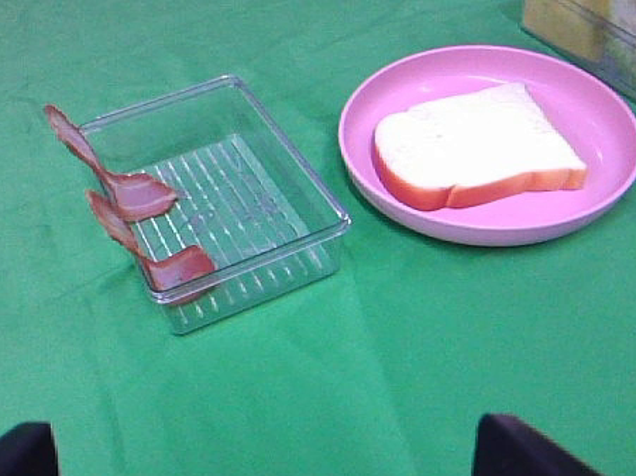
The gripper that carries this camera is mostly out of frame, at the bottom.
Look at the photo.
Query: Looking down the gripper's axis, how far ahead of the tips is the bread slice near [480, 147] (cm)? Roughly is fine. Say it as you would aloud.
Result: Forty centimetres
Query: Is the bread slice near [480, 147] left or right of the robot hand?
Result: Right
